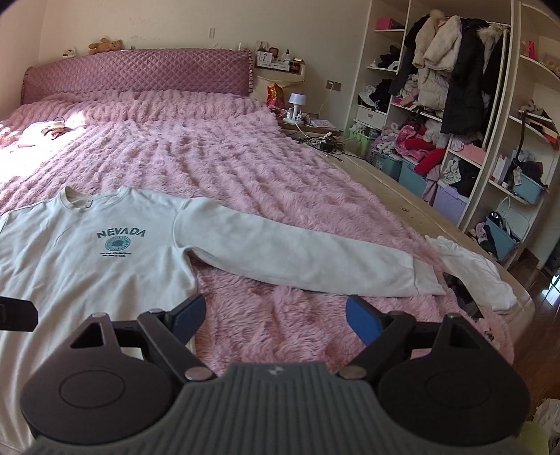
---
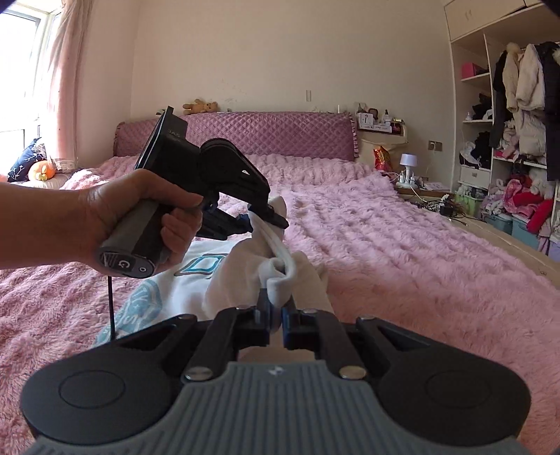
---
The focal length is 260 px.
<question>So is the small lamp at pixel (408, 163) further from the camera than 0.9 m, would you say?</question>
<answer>Yes</answer>
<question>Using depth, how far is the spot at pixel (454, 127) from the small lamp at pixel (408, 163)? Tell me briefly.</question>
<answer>Straight line: 1.41 m.</answer>
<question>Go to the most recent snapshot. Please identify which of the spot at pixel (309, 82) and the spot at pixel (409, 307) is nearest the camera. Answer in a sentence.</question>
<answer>The spot at pixel (409, 307) is nearer the lens.</answer>
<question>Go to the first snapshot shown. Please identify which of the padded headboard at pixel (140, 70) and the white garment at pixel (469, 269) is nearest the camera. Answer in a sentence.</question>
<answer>I'd say the white garment.</answer>
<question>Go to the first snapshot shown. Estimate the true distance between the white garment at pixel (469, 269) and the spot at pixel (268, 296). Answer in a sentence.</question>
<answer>I'd say 0.57 m.</answer>
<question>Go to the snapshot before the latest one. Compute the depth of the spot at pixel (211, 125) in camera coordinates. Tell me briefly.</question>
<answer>About 1.33 m from the camera.</answer>
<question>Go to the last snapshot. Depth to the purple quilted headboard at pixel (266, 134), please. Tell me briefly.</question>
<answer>Approximately 1.90 m.</answer>
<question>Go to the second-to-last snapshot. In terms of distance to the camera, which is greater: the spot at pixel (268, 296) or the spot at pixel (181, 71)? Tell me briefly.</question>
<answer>The spot at pixel (181, 71), I'd say.</answer>
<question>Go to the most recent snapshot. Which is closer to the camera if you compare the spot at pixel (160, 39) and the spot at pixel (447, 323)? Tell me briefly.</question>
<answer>Going with the spot at pixel (447, 323).</answer>
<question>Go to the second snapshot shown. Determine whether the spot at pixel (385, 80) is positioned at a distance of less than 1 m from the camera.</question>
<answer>No</answer>
